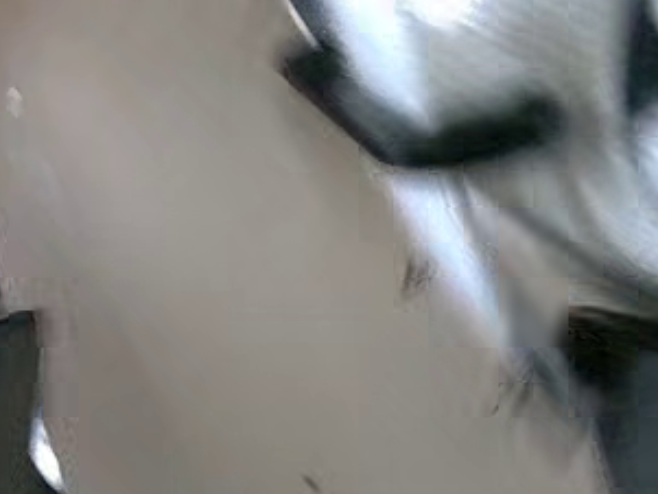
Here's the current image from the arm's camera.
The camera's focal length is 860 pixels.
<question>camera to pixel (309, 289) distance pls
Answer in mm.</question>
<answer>151 mm</answer>
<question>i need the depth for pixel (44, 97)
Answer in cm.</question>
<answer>21.0 cm</answer>
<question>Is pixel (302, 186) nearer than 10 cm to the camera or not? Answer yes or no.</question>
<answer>no</answer>
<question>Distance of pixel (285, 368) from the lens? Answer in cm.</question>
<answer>15.0 cm</answer>
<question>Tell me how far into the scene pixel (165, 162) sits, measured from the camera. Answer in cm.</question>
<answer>18.1 cm</answer>
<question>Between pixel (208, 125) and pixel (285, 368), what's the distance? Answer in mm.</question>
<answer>56 mm</answer>
